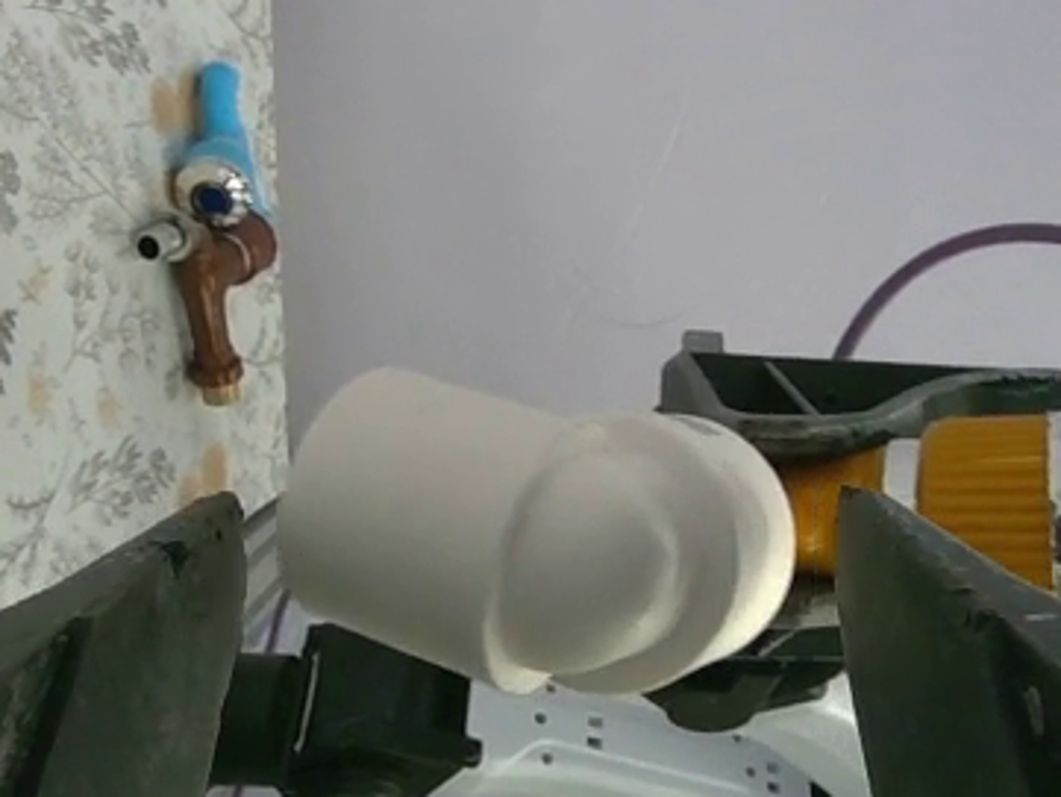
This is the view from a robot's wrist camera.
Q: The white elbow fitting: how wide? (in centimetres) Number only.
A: 3
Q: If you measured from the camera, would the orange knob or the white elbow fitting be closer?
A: white elbow fitting
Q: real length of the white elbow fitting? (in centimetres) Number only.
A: 7
